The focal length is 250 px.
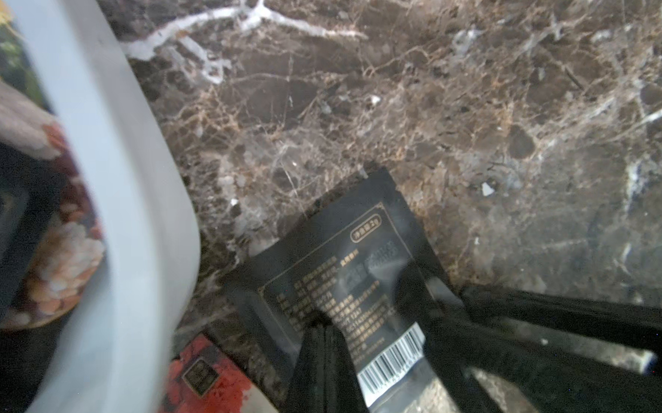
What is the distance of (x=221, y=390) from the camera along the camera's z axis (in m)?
0.096

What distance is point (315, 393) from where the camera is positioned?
0.220ft

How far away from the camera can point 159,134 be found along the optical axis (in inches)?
3.33

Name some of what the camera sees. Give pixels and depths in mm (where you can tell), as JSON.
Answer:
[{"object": "box wall", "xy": [131, 214]}, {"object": "black tea bag", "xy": [349, 261], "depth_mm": 101}, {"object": "red tea bag", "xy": [209, 381], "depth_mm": 95}]

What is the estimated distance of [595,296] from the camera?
0.136m

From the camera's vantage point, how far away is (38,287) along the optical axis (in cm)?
6.9

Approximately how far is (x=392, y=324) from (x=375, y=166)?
62 millimetres

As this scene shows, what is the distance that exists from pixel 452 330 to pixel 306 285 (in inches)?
2.12

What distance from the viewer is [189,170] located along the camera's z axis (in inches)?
3.72

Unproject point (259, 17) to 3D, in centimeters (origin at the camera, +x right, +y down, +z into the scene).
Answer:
(-2.9, -7.2, 10.0)

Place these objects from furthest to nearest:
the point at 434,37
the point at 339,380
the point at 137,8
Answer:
the point at 434,37, the point at 137,8, the point at 339,380

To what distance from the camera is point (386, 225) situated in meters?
0.105

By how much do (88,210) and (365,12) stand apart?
0.123m

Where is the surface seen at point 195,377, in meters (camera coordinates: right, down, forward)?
(-0.050, 0.059, 0.094)

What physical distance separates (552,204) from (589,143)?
1.58 inches

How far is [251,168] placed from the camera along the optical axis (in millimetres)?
100

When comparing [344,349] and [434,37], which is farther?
[434,37]

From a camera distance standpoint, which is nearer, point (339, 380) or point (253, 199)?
point (339, 380)
